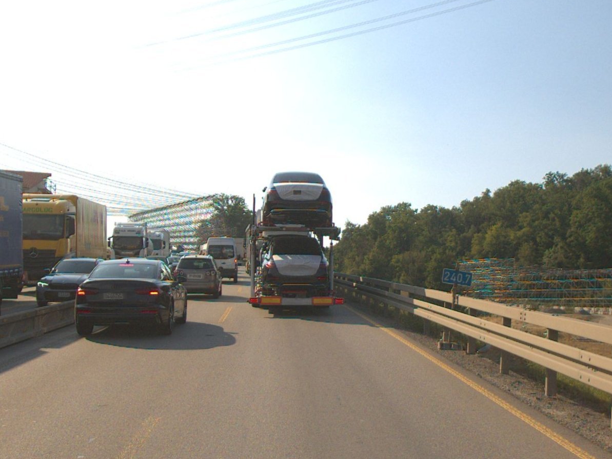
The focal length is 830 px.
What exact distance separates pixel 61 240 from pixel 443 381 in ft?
85.6

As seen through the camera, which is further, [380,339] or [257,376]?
[380,339]

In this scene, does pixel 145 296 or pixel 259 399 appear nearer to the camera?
pixel 259 399

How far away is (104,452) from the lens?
6615 millimetres

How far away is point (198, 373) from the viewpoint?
11118 mm

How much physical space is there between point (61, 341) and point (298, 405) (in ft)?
25.3

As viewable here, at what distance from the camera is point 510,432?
7.43 meters

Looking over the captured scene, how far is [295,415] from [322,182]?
14129mm

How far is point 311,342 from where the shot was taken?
1503cm

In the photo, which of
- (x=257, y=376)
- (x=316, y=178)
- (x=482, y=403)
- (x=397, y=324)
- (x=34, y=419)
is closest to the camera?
(x=34, y=419)

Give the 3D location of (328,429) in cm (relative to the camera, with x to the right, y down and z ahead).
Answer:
(20, 173, 748)

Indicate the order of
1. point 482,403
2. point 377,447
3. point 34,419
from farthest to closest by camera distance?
point 482,403 > point 34,419 > point 377,447

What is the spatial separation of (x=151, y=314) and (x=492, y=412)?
810 centimetres

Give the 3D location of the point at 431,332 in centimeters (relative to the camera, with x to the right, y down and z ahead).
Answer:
(275, 217, 1815)

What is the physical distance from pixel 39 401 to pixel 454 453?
4508 mm

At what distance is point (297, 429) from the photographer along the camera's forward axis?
24.4 feet

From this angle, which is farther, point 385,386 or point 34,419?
point 385,386

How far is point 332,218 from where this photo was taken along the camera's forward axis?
73.2 ft

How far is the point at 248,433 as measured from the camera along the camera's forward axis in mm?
7336

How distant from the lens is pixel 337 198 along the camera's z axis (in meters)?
21.7

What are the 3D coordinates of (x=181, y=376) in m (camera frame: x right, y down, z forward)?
(-1.61, 1.82, 10.71)

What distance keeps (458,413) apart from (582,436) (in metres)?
1.41

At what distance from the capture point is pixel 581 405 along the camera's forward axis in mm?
9471
